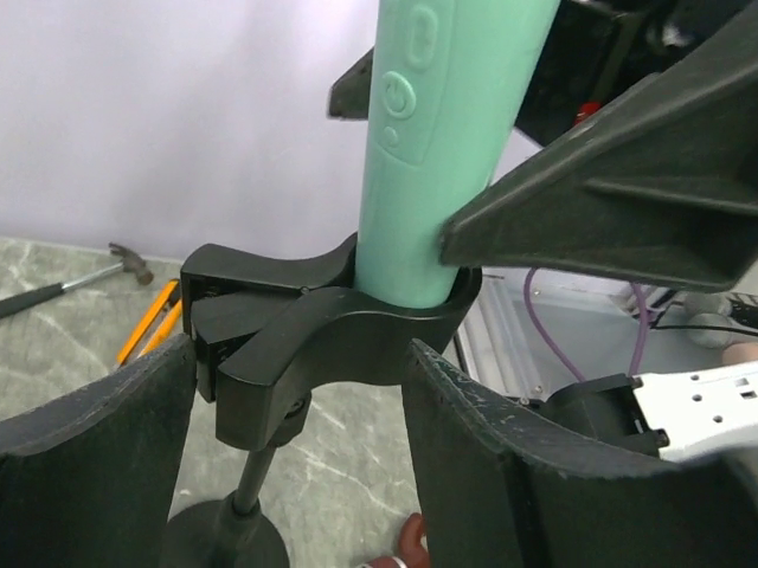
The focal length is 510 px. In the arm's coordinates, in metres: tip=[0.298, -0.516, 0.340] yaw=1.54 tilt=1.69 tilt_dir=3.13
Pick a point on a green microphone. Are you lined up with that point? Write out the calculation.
Green microphone: pixel (458, 46)
Spot straight below the gripper: (298, 347)
Gap right in the picture ≈ 0.019 m
Gap up in the picture ≈ 0.013 m
Picture right, in the arm's axes = (cos(yaw), sin(yaw)) = (cos(1.54), sin(1.54)) = (0.031, 1.000)
Picture up, in the arm's axes = (-sin(yaw), cos(yaw)) = (-1.000, 0.031)
Move = gap right · picture right + gap up · picture up = 0.019 · (0.031, 1.000) + 0.013 · (-1.000, 0.031) = (-0.012, 0.019) m
New position = tip + move = (0.298, -0.516) + (-0.012, 0.019) = (0.286, -0.497) m
Distance to move = √((-0.012)² + 0.019²) = 0.022 m
Lined up (within 0.02 m)? 0.022 ≥ 0.02, so no
